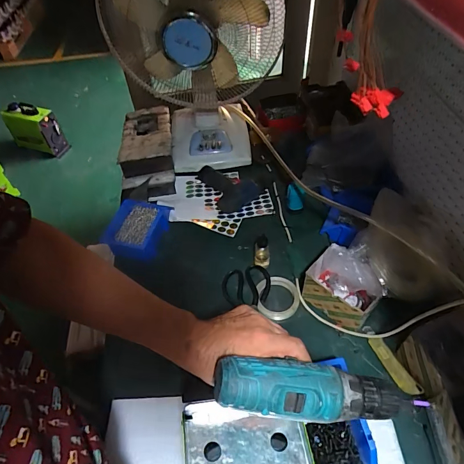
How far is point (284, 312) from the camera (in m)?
0.775
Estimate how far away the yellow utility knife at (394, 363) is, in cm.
67.7
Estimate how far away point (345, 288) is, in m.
0.669
